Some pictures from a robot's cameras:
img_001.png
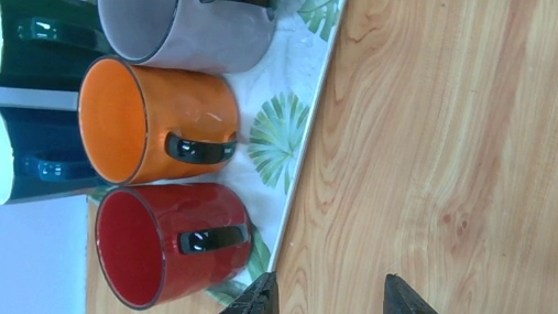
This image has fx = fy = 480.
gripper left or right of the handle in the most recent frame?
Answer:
Right.
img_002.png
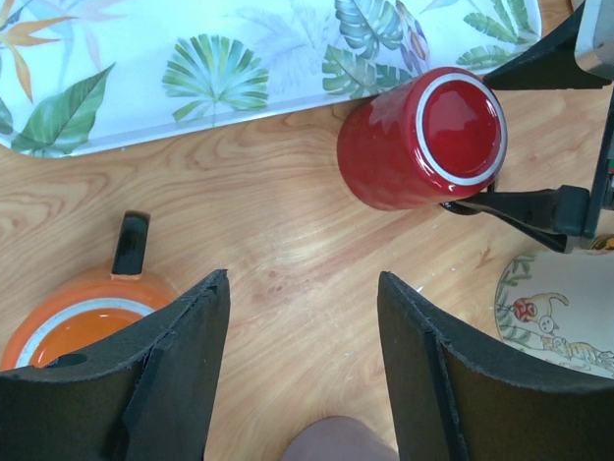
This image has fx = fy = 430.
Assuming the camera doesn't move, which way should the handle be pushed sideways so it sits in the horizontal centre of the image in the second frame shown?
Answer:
Right.
